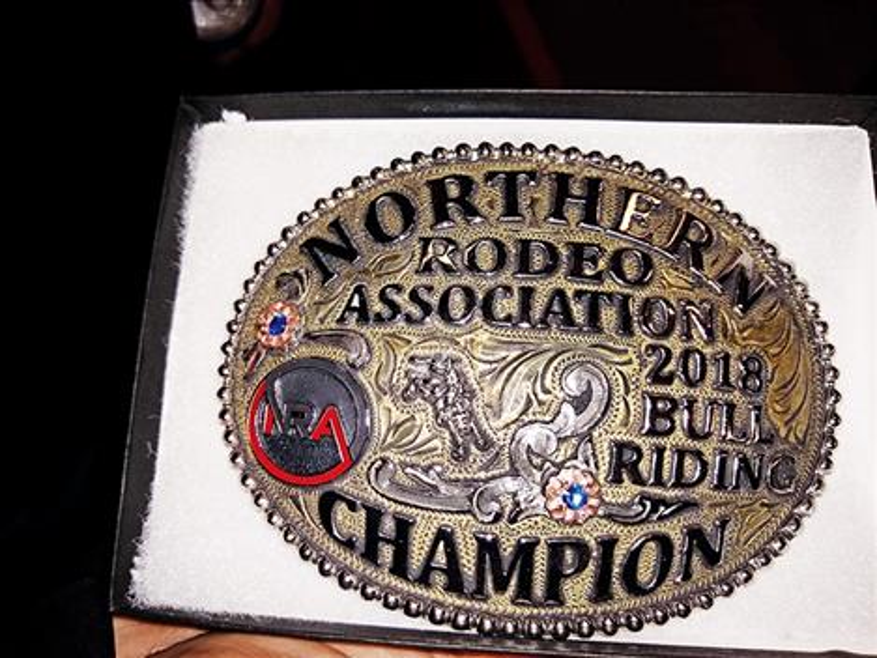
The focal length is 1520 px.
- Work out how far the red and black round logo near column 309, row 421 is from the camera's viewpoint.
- 259mm
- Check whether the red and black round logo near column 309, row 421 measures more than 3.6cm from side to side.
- nope
